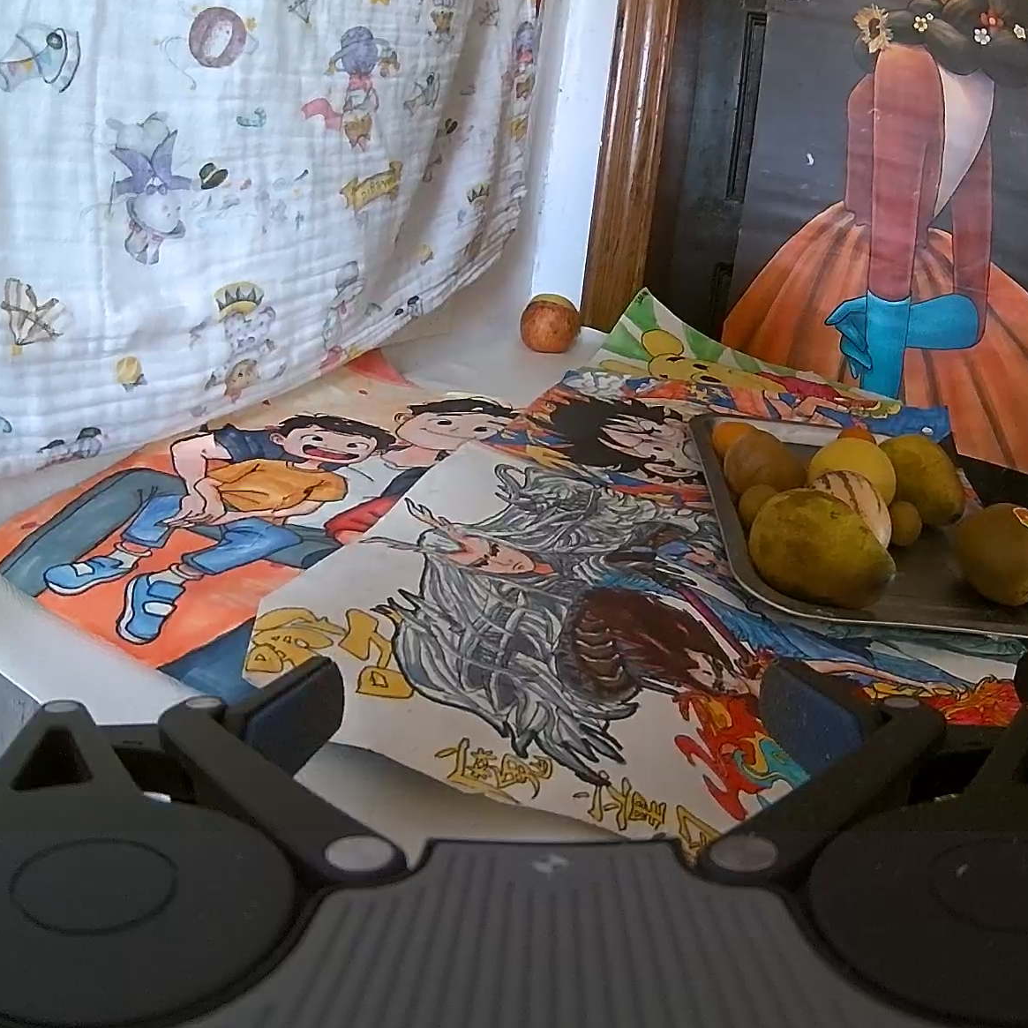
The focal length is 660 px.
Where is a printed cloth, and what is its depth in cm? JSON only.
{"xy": [161, 153], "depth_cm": 23.6}
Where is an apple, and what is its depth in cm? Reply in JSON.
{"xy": [548, 320], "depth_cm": 70.6}
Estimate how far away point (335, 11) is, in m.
0.300
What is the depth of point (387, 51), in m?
0.355
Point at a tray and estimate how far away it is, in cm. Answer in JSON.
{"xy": [926, 595], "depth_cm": 30.5}
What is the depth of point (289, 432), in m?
0.394
